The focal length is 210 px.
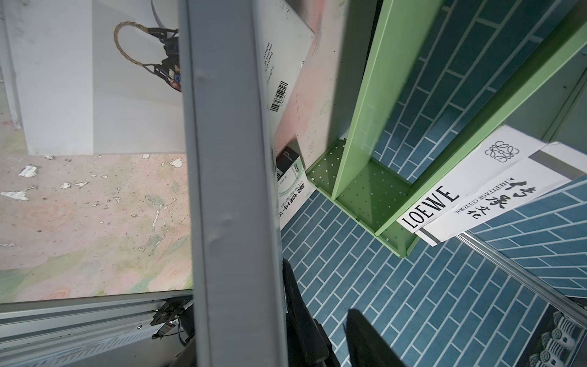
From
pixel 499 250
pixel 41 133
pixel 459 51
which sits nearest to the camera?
pixel 41 133

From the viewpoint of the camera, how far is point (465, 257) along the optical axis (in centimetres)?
76.6

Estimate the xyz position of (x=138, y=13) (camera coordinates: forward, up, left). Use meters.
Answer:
(0.140, 0.119, 0.099)

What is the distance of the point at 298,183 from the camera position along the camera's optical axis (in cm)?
56.8

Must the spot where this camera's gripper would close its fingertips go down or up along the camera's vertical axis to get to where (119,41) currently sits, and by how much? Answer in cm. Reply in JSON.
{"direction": "up", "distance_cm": 15.3}

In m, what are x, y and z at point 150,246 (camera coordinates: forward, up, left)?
(0.342, -0.071, 0.224)

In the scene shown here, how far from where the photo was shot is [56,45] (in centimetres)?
12.2

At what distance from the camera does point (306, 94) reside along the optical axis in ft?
1.364

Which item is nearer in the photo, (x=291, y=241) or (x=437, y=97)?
(x=437, y=97)

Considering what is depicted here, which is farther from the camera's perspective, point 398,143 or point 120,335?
point 398,143

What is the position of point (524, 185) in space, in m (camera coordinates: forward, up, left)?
(0.237, 0.018, -0.275)

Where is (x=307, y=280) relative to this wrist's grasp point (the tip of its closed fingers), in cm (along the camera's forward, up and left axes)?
(74.0, -25.1, -8.9)

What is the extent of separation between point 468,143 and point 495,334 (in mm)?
803

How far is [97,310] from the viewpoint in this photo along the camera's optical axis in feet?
1.108

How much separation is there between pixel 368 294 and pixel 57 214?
85.3cm

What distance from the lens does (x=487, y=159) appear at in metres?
0.245

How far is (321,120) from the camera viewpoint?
0.538m

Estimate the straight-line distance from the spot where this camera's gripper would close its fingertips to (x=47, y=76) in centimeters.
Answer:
19.3

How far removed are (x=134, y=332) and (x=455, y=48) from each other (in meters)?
0.862

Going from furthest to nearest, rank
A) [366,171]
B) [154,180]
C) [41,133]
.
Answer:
[366,171], [154,180], [41,133]

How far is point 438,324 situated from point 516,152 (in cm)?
72.7

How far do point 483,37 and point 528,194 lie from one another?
0.291m

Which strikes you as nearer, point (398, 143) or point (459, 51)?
point (459, 51)

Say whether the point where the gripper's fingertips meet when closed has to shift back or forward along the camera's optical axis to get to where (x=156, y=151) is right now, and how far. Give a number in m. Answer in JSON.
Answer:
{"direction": "forward", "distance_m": 0.112}

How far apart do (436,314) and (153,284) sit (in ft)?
2.904

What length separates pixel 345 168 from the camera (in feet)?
1.631

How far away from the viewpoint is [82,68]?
0.135 m
